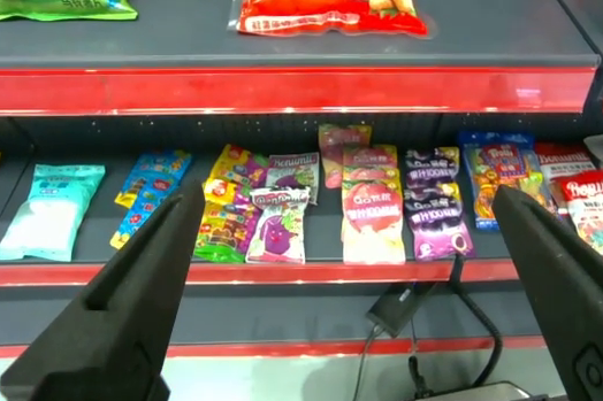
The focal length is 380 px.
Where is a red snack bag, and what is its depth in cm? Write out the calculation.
Location: (273, 17)
Opposite edges: (241, 17), (419, 18)
Size in pixels = sqrt((419 - 241)^2 + (18 - 17)^2) = 178 px
Real size ≈ 16.6 cm
Distance = focal length * real size / size in pixels = 380 * 16.6 / 178 = 35.4 cm
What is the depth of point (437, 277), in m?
0.702
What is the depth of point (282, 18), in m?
0.347
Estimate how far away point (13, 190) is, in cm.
77.7
